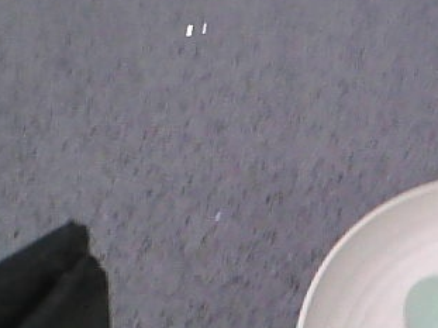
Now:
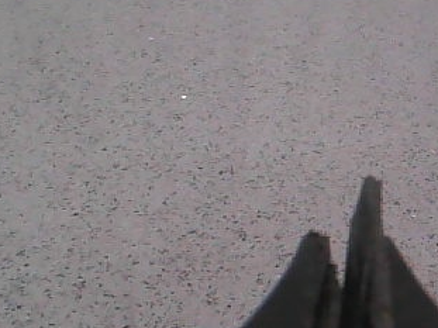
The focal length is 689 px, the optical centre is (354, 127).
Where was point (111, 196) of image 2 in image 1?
[143, 232]
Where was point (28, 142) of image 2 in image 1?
[51, 165]
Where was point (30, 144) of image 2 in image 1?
[52, 166]
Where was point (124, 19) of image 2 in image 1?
[160, 8]
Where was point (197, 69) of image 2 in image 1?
[241, 68]
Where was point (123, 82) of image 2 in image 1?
[158, 86]
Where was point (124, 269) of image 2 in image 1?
out of view
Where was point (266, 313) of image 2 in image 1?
on the gripper
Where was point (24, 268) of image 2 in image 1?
out of view
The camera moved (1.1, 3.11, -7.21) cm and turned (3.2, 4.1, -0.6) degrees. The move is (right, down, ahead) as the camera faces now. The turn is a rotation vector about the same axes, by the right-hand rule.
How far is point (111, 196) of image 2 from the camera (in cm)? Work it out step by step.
Match in image 1: (143, 232)
Lens distortion: small
With the camera's turn undone = (143, 232) rotated by (-3.2, -4.1, 0.6) degrees = (84, 272)
Parallax in y = 272 - 196 = 76 px
Pixels from centre = 272 - 127 = 145 px
Depth = (focal length * move down - pixels from centre * move ahead) / parallax = (689 * 3.11 - 145 * (-7.21)) / 76 = (2142.79 - (-1045.45)) / 76 = 3188.24 / 76 = 42.0 cm
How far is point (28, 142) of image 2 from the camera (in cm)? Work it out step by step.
Match in image 1: (51, 165)
Lens distortion: small
With the camera's turn undone = (51, 165) rotated by (-3.2, -4.1, 0.6) degrees = (-12, 202)
Parallax in y = 202 - 142 = 60 px
Pixels from centre = 202 - 127 = 75 px
Depth = (focal length * move down - pixels from centre * move ahead) / parallax = (689 * 3.11 - 75 * (-7.21)) / 60 = (2142.79 - (-540.75)) / 60 = 2683.54 / 60 = 44.7 cm
